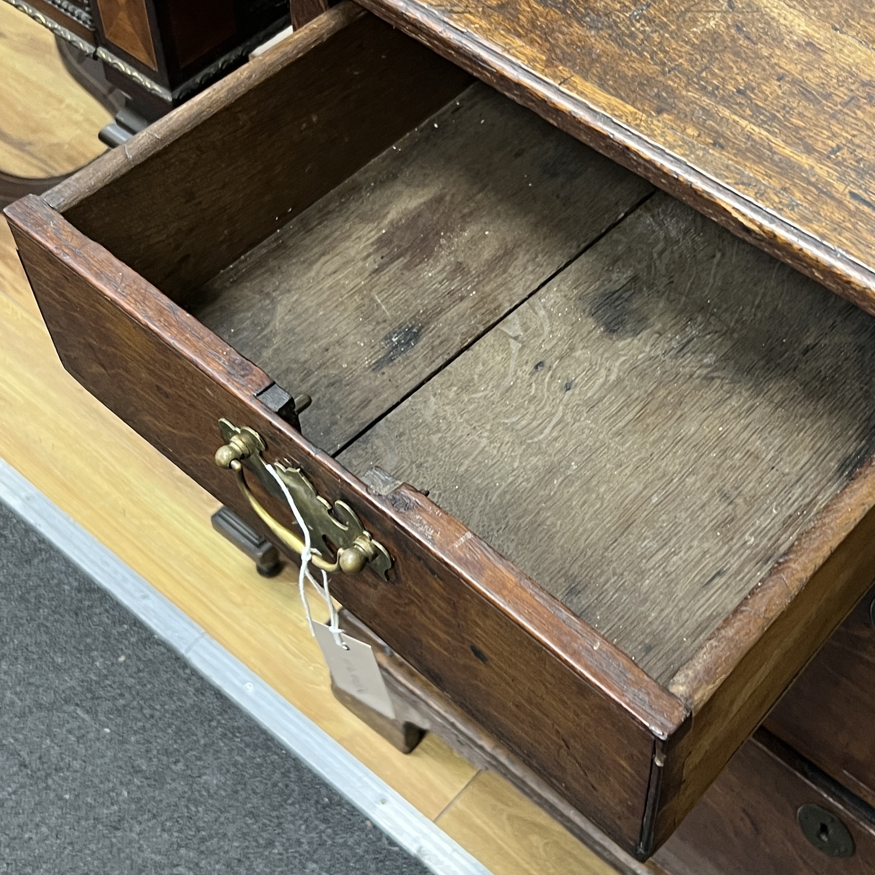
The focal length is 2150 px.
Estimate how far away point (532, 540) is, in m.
0.817
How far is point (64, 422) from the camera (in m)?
1.278
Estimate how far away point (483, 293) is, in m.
0.892
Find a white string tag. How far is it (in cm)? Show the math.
Pixel: (334, 640)
Opposite edges: (276, 475), (392, 720)
Apparent span = sqrt((392 - 276)^2 + (720 - 475)^2) = 271 px
True span: about 13.5 cm
Distance = focal length * true span / apparent span = 2150 * 13.5 / 271 = 107.1 cm
